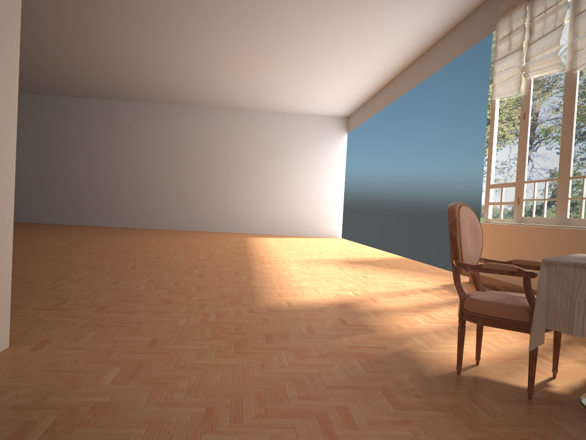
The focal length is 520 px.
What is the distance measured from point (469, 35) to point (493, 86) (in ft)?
5.00

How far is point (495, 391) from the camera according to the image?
2527 millimetres

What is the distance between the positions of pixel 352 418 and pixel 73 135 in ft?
53.3

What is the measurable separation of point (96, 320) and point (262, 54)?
27.1 feet

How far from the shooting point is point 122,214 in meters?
16.5

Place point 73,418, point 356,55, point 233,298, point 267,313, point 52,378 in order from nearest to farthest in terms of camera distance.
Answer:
point 73,418, point 52,378, point 267,313, point 233,298, point 356,55

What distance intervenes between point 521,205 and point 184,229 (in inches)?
484

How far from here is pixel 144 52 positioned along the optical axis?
11008 millimetres

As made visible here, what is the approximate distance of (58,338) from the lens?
10.0ft

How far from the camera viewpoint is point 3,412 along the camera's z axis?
1.97 metres

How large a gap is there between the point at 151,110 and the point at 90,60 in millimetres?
4621

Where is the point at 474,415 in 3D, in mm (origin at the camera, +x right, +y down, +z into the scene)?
(773, 833, 2201)

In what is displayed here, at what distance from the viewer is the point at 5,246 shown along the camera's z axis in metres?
2.73

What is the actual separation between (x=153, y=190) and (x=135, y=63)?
5405 millimetres

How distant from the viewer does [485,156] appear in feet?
42.0

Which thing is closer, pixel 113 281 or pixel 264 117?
pixel 113 281

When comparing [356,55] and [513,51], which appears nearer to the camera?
[513,51]

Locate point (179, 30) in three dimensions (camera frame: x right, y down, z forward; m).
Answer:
(-2.09, -3.46, 9.53)

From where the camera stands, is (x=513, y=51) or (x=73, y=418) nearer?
(x=73, y=418)

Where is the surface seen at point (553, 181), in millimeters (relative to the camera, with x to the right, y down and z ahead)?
(2748, -406, 5477)

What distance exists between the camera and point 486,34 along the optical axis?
7.44 metres

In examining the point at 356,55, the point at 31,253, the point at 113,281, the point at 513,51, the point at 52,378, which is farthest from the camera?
the point at 356,55

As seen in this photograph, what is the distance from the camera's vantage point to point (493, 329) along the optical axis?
3.98 metres
